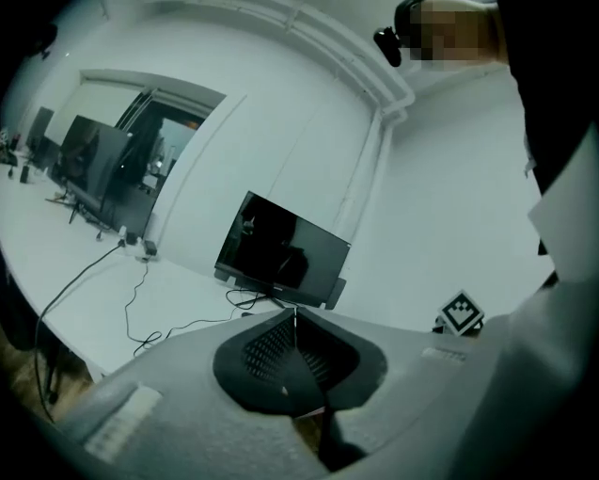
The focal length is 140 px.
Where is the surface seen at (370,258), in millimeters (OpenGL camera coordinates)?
(620, -163, -1175)

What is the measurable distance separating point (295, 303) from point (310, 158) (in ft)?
3.205

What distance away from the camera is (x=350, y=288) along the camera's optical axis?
1.141 metres

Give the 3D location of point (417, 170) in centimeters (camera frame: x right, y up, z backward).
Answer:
(110.5, 64.0, -102.1)

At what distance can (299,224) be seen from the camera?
26.89 inches

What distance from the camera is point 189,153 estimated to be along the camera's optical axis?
1.987 feet

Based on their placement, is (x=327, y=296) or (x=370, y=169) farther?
(x=370, y=169)

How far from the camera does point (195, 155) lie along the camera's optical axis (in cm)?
62.2

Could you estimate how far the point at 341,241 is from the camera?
0.781 m

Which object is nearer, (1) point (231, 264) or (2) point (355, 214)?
(1) point (231, 264)

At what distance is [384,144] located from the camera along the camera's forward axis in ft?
3.817

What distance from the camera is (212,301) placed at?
0.486 metres

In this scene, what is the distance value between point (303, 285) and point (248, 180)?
67.7 centimetres

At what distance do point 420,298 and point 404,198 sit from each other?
849 millimetres

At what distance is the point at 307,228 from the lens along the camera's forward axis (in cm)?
70.0

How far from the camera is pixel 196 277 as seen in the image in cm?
59.5

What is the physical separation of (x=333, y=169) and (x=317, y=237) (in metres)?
0.614

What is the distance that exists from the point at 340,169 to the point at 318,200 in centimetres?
33.6

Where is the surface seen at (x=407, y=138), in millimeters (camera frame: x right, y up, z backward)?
(1262, 1171, -1204)

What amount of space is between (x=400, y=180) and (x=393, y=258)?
2.610ft

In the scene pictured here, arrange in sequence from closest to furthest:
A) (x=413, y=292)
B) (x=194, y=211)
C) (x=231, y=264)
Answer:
(x=231, y=264), (x=194, y=211), (x=413, y=292)

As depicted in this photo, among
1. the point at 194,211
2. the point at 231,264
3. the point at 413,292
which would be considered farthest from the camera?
the point at 413,292

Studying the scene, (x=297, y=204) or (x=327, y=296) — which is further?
(x=297, y=204)
